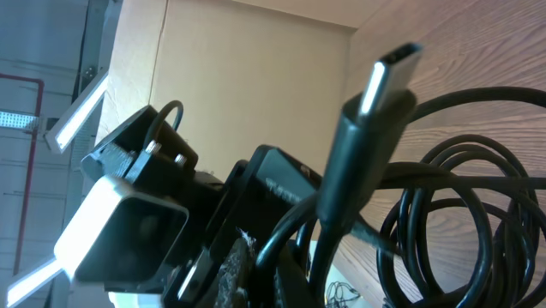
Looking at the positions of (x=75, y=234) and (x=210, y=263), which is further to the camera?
(x=210, y=263)

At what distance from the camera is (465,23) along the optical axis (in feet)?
1.61

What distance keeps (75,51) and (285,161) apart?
3.49 metres

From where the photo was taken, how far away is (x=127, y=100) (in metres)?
0.91

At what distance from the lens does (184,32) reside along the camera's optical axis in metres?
0.92

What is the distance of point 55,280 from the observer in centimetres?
307.8

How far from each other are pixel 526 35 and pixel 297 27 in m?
0.70

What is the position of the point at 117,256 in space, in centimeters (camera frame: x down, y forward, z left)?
(4.6, 12.4, 7.0)

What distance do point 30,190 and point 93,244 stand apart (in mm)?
3645

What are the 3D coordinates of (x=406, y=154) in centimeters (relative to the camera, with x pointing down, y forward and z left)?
(0.2, 61.0, -29.3)

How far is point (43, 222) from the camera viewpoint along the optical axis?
286.3 cm

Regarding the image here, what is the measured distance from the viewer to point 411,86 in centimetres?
62.1

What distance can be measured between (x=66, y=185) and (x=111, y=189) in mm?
3481

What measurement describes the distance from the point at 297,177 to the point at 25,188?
3.64m

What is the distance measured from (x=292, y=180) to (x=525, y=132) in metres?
0.40

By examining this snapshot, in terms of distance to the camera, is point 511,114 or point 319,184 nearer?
point 319,184

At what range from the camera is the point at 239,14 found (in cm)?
93.9

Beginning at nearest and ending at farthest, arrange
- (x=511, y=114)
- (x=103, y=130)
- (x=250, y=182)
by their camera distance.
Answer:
(x=250, y=182) < (x=511, y=114) < (x=103, y=130)

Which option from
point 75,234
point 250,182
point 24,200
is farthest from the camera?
point 24,200

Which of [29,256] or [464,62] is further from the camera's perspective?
[29,256]

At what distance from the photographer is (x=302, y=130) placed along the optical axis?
98.0 centimetres

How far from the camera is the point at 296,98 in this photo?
97.6 cm

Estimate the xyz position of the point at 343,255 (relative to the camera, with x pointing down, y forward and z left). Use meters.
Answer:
(0.311, 0.858, -0.216)
